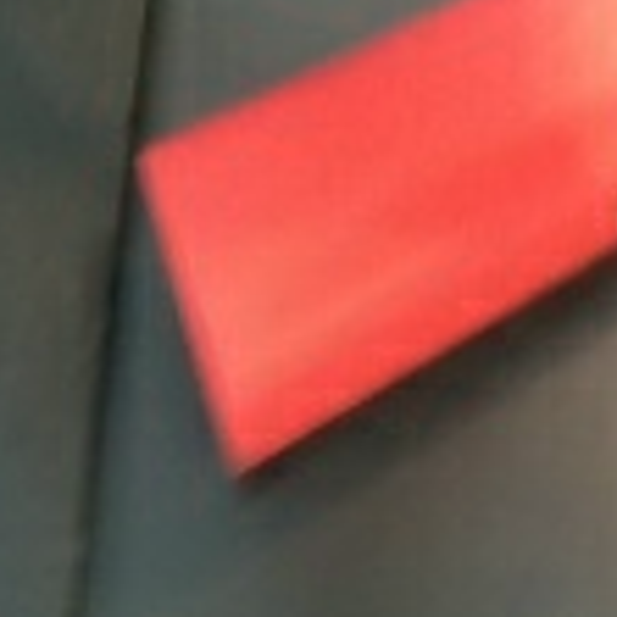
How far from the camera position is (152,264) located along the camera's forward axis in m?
0.193

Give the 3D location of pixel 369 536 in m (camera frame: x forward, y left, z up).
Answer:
(0.166, -0.012, -0.031)

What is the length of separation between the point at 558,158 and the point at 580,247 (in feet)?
0.048

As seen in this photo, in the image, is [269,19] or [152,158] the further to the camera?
[269,19]

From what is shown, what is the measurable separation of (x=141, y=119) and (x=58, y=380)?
2.42 inches

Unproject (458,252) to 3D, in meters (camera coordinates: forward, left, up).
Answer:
(0.154, -0.027, 0.007)

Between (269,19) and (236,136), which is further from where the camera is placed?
(269,19)

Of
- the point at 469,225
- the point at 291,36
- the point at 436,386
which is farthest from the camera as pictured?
the point at 291,36

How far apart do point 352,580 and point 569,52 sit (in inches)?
3.39

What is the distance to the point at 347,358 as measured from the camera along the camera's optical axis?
0.152m

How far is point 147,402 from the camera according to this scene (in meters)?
0.180

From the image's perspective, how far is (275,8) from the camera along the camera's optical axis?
223 millimetres

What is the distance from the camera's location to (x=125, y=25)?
207mm

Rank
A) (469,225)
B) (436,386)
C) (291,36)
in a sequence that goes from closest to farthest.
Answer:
(469,225), (436,386), (291,36)

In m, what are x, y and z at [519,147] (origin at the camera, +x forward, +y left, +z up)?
(0.158, -0.039, 0.022)

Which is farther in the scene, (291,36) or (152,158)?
(291,36)

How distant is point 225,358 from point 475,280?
0.150ft

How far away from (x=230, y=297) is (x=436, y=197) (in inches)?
1.52

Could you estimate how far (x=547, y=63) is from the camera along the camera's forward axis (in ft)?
0.540

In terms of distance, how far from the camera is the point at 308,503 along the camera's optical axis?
0.169 metres

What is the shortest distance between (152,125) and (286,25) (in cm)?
3.9

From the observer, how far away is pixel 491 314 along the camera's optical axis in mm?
164

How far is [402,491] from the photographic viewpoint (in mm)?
168
